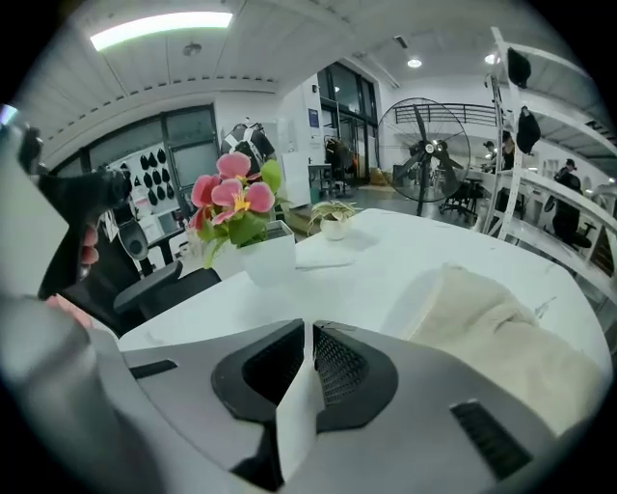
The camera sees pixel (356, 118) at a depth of 3.6 metres.
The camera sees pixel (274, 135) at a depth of 2.1 metres.
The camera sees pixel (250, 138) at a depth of 1.1 metres.
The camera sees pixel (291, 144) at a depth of 2.4 metres.
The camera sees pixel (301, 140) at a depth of 2.7 metres.
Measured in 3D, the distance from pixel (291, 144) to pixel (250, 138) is 1.6 metres.
